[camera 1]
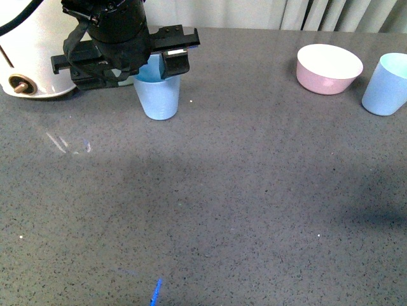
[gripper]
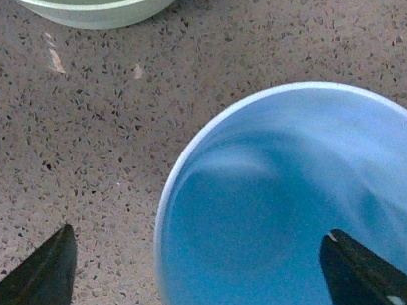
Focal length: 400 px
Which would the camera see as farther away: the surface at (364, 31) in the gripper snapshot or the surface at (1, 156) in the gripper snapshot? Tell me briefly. The surface at (364, 31) in the gripper snapshot, it's more distant.
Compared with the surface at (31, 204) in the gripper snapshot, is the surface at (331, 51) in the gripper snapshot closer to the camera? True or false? false
